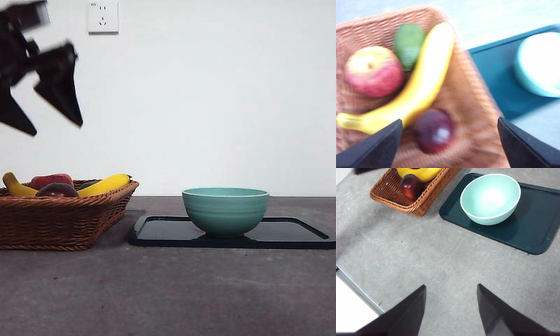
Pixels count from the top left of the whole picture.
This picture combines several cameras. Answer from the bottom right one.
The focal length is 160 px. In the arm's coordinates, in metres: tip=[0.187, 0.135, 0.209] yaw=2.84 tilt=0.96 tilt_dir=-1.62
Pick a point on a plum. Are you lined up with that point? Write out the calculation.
Plum: pixel (411, 187)
Spot straight below the gripper: (485, 321)
Gap right in the image ≈ -0.145 m
Gap up in the image ≈ 0.312 m
Image right, in the arm's axes = (cos(yaw), sin(yaw)) = (cos(2.84), sin(2.84)) = (-0.955, 0.297)
Image up, in the arm's axes = (-sin(yaw), cos(yaw)) = (-0.297, -0.955)
Move = gap right * image right + gap up * image up = -0.145 * (-0.955, 0.297) + 0.312 * (-0.297, -0.955) = (0.046, -0.341) m
New position = tip + move = (0.187, 0.135) + (0.046, -0.341) = (0.233, -0.206) m
Length of the move = sqrt(0.046^2 + (-0.341)^2) = 0.344 m
Lined up (within 0.02 m)? 0.344 >= 0.02, so no
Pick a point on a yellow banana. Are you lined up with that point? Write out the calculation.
Yellow banana: pixel (420, 173)
Spot straight below the gripper: (485, 321)
Gap right in the image ≈ -0.132 m
Gap up in the image ≈ 0.378 m
Image right, in the arm's axes = (cos(yaw), sin(yaw)) = (cos(2.84), sin(2.84)) = (-0.955, 0.297)
Image up, in the arm's axes = (-sin(yaw), cos(yaw)) = (-0.297, -0.955)
Move = gap right * image right + gap up * image up = -0.132 * (-0.955, 0.297) + 0.378 * (-0.297, -0.955) = (0.014, -0.400) m
New position = tip + move = (0.187, 0.135) + (0.014, -0.400) = (0.201, -0.265) m
Length of the move = sqrt(0.014^2 + (-0.400)^2) = 0.400 m
Lined up (within 0.02 m)? 0.400 >= 0.02, so no
